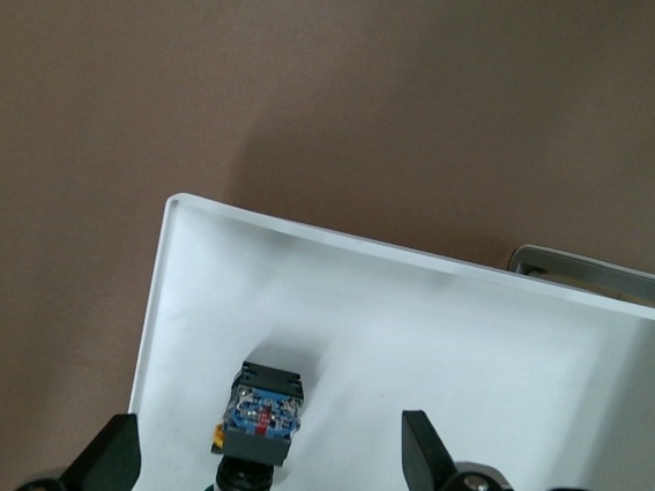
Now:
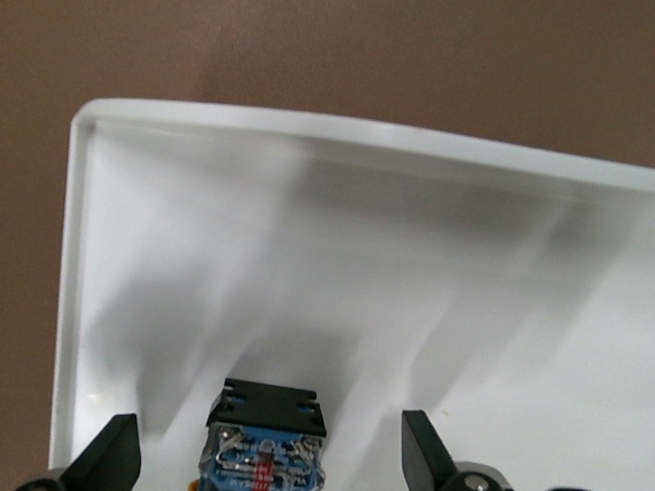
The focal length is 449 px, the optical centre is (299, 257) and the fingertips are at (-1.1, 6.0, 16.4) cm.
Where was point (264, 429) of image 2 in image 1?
[267, 391]
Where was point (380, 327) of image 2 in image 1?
[344, 337]
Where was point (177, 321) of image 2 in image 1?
[218, 324]
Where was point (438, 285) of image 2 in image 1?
[383, 314]
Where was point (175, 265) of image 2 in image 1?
[220, 291]
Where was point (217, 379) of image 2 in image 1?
[239, 361]
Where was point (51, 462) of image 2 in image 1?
[130, 406]
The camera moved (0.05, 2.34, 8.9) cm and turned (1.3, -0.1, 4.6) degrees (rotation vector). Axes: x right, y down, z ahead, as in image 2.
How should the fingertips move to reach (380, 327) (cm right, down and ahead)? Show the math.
Same point in image 1: (344, 337)
Lens distortion: small
Corrected for the turn = (344, 337) rotated by (-1.3, 0.1, -4.6) degrees = (352, 344)
Shift in x = 352 − 380 = -28 px
Pixels from centre = 352 − 299 = 53 px
Depth = (focal length × move right − pixels from centre × move ahead) / shift = (449 × 0.05 − 53 × 8.9) / (-28) = (22.45 − 471.7) / (-28) = -449.25 / (-28) = 16.0 cm
Right of the camera = (x − centre x) × depth / focal length = (380 − 299) × 16.0 / 449 = 2.9 cm
Down from the camera = (y − centre y) × depth / focal length = (327 − 257) × 16.0 / 449 = 2.5 cm
Offset = (right, down, depth) − fingertips = (2.9, 2.5, 16.0) − (-1.1, 6.0, 16.4) = (4.0, -3.5, -0.4) cm
Between the fingers? no
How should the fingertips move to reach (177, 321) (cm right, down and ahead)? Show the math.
Same point in image 1: (218, 324)
Lens distortion: small
Corrected for the turn = (218, 324) rotated by (-1.3, 0.1, -4.6) degrees = (225, 341)
Shift in x = 225 − 177 = 48 px
Pixels from centre = 225 − 299 = -74 px
Depth = (focal length × move right − pixels from centre × move ahead) / shift = (449 × 0.05 − (-74) × 8.9) / 48 = (22.45 − (-658.6)) / 48 = 681.05 / 48 = 14.2 cm
Right of the camera = (x − centre x) × depth / focal length = (177 − 299) × 14.2 / 449 = -3.9 cm
Down from the camera = (y − centre y) × depth / focal length = (321 − 257) × 14.2 / 449 = 2.0 cm
Offset = (right, down, depth) − fingertips = (-3.9, 2.0, 14.2) − (-1.1, 6.0, 16.4) = (-2.8, -4.0, -2.2) cm
Between the fingers? no
